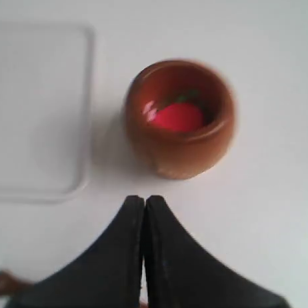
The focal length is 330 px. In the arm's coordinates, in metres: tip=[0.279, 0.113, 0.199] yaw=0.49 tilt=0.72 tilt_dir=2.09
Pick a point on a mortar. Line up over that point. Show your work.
Mortar: pixel (184, 148)
Where the gripper would land: (142, 257)
Gap right in the image ≈ 0.033 m
Gap up in the image ≈ 0.080 m
Image right, in the arm's axes = (cos(yaw), sin(yaw)) = (cos(0.49), sin(0.49)) = (0.882, 0.471)
Image up, in the arm's axes = (-sin(yaw), cos(yaw)) = (-0.471, 0.882)
Move = gap right × image right + gap up × image up = 0.033 × (0.882, 0.471) + 0.080 × (-0.471, 0.882) = (-0.009, 0.086) m
Target = tip + move = (0.279, 0.113) + (-0.009, 0.086) = (0.270, 0.199) m
Length of the move = √((-0.009)² + 0.086²) = 0.086 m
Already lined up (within 0.02 m)? 0.086 ≥ 0.02, so no
